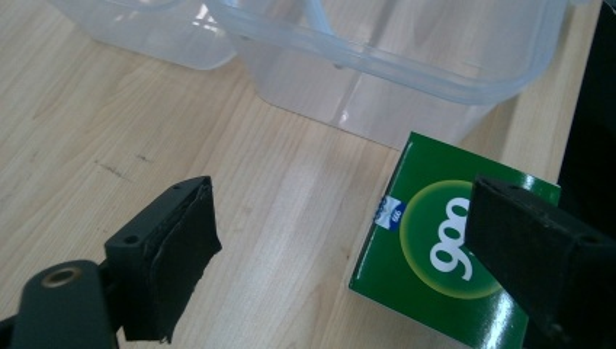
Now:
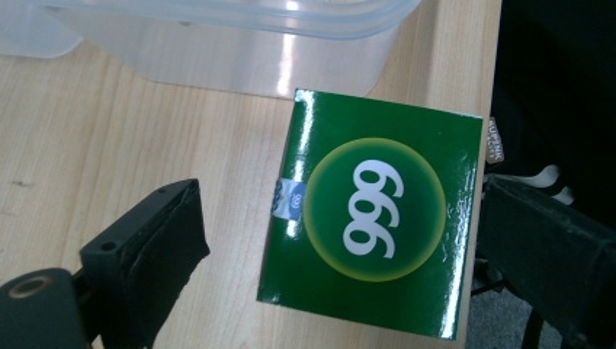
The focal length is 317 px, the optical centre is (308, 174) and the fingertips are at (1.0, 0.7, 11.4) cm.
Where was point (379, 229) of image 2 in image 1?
[461, 254]
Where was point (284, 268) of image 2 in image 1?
[376, 267]
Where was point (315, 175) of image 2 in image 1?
[415, 199]
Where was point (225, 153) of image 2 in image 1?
[315, 173]
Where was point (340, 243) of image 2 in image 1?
[427, 258]
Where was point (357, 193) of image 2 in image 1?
[447, 221]
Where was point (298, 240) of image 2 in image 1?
[392, 247]
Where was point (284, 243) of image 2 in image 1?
[380, 247]
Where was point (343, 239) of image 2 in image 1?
[430, 255]
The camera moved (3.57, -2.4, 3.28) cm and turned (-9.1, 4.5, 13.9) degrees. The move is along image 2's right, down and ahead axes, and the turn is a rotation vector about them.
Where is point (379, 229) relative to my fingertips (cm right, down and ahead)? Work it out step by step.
In image 1: (461, 254)
Lens distortion: small
Without the rotation = (461, 254) rotated by (9.1, -4.5, -13.9) degrees = (437, 167)
Disparity in y = 167 - 229 = -62 px
Pixels from centre = 167 - 174 = -7 px
Depth = (focal length * move down - pixels from centre * move ahead) / disparity = (317 * (-2.4) - (-7) * 3.28) / (-62) = (-760.8 - (-22.96)) / (-62) = -737.84 / (-62) = 11.9 cm
Right of the camera = (x - centre x) * depth / focal length = (379 - 308) * 11.9 / 317 = 2.7 cm
Down from the camera = (y - centre y) * depth / focal length = (229 - 174) * 11.9 / 317 = 2.1 cm
Offset = (right, down, depth) - fingertips = (2.7, 2.1, 11.9) - (1.0, 0.7, 11.4) = (1.7, 1.4, 0.5) cm
Between the fingers? maybe
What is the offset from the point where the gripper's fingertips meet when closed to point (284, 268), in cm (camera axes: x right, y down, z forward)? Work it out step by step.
In image 1: (376, 267)
Lens distortion: small
Without the rotation = (376, 267) rotated by (9.1, -4.5, -13.9) degrees = (362, 199)
Disparity in x = 362 - 284 = 78 px
Pixels from centre = 362 - 308 = 54 px
Depth = (focal length * move right - pixels from centre * move ahead) / disparity = (317 * 3.57 - 54 * 3.28) / 78 = (1131.69 - 177.12) / 78 = 954.57 / 78 = 12.2 cm
Right of the camera = (x - centre x) * depth / focal length = (284 - 308) * 12.2 / 317 = -0.9 cm
Down from the camera = (y - centre y) * depth / focal length = (268 - 174) * 12.2 / 317 = 3.6 cm
Offset = (right, down, depth) - fingertips = (-0.9, 3.6, 12.2) - (1.0, 0.7, 11.4) = (-1.9, 2.9, 0.8) cm
Between the fingers? no
